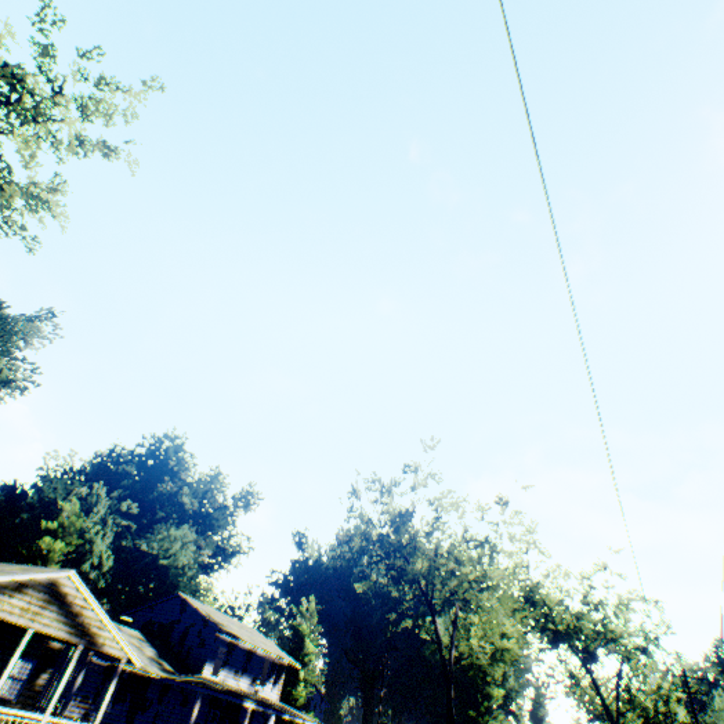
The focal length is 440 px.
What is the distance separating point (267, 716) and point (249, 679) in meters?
4.08

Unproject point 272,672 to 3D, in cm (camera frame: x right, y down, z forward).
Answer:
(-809, 2719, 4054)

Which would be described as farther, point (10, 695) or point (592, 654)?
point (592, 654)

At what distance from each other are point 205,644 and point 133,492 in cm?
2732

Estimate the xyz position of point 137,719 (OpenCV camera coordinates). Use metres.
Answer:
(-14.39, 22.55, 28.84)

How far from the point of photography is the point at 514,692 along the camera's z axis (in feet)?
275

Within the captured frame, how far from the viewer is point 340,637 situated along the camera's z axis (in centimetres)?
7950

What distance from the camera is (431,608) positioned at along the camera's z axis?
36.5m

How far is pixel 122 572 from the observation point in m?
49.5

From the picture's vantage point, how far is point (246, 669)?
37504 mm

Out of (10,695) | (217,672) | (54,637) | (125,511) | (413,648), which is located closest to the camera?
(54,637)

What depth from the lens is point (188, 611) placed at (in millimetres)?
37622

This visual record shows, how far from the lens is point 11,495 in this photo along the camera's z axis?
48.1 meters

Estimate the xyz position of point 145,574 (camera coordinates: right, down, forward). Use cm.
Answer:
(-2421, 2336, 4937)

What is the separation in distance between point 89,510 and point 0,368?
17.4m

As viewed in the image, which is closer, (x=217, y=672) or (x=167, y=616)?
(x=217, y=672)

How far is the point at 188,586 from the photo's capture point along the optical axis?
49.7 metres

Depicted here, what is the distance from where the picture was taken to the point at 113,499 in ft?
161

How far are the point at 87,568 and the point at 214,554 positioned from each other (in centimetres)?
1480

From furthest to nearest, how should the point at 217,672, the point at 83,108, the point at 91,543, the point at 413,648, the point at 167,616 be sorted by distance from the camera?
the point at 413,648 > the point at 91,543 > the point at 167,616 > the point at 217,672 > the point at 83,108

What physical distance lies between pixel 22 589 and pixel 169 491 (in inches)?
1563

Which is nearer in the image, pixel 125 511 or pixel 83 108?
pixel 83 108

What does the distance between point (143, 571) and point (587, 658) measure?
5172 cm
